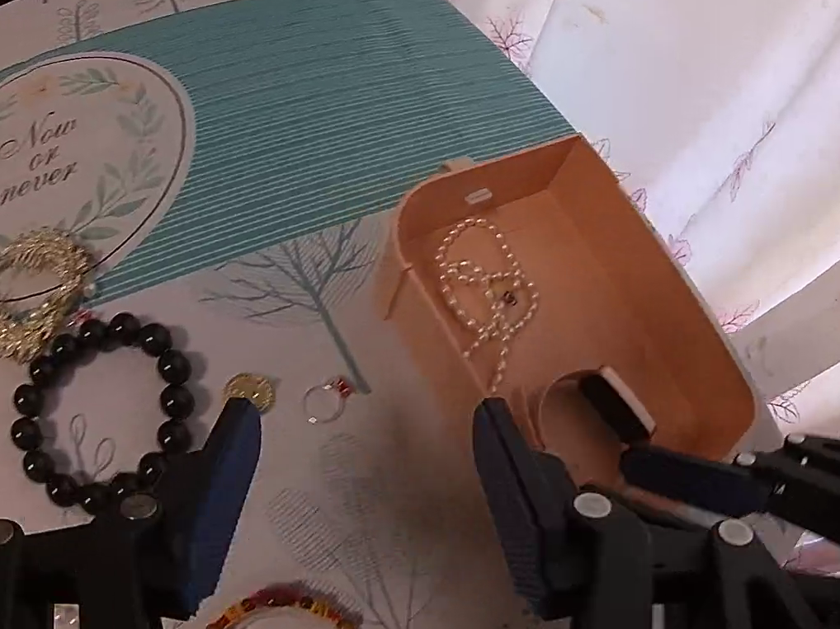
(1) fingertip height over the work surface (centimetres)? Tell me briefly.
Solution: The tips are 8.7 centimetres up.
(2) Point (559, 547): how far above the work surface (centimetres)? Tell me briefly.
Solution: Its height is 13.9 centimetres.
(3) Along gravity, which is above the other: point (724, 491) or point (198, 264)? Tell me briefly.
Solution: Point (724, 491) is higher.
